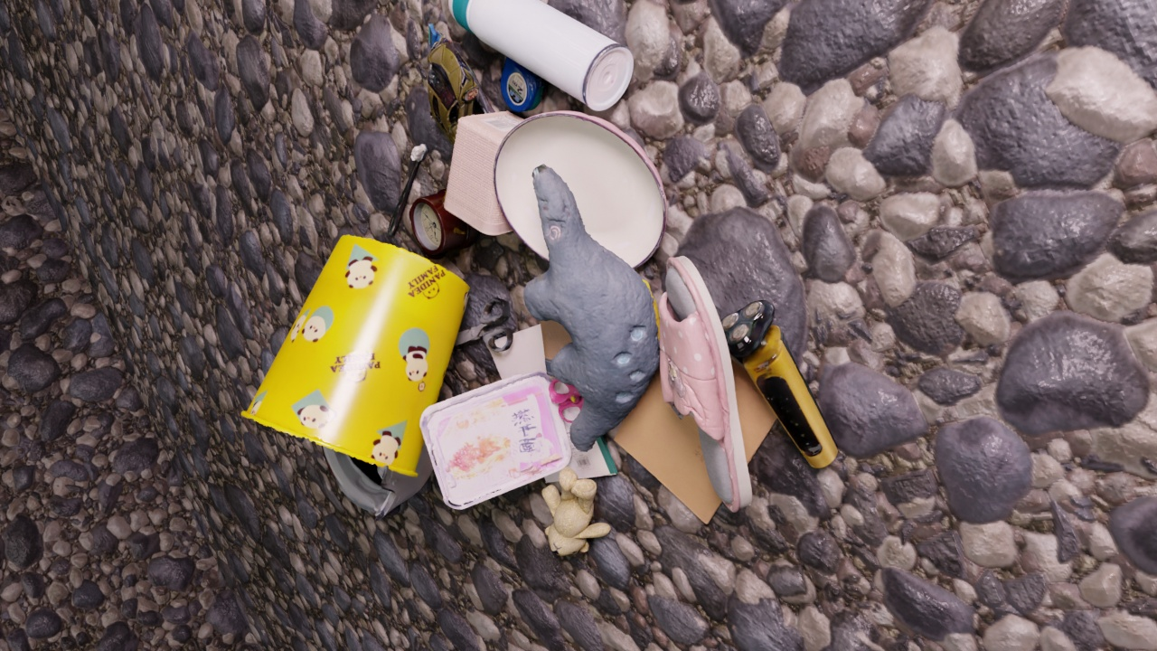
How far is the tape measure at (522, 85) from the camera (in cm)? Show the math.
Edge pixels: (515, 61), (515, 113)
True size across the view ~ 5.6 cm
Size in the image = 113 - 61 = 52 px
Focal length ~ 830 px
Depth = focal length * true size / size in the image = 830 * 5.6 / 52 = 89.4 cm
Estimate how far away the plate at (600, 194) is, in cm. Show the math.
Edge pixels: (494, 189), (663, 189)
True size across the view ~ 17.5 cm
Size in the image = 663 - 494 = 169 px
Depth = focal length * true size / size in the image = 830 * 17.5 / 169 = 85.9 cm
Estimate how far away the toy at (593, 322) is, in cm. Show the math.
Edge pixels: (542, 165), (627, 416)
True size across the view ~ 28.1 cm
Size in the image = sqrt((627 - 542)**2 + (416 - 165)**2) = 265 px
Depth = focal length * true size / size in the image = 830 * 28.1 / 265 = 88.0 cm
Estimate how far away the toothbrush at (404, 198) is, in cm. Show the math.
Edge pixels: (422, 143), (387, 236)
True size across the view ~ 13.8 cm
Size in the image = sqrt((422 - 387)**2 + (236 - 143)**2) = 99 px
Depth = focal length * true size / size in the image = 830 * 13.8 / 99 = 115.7 cm
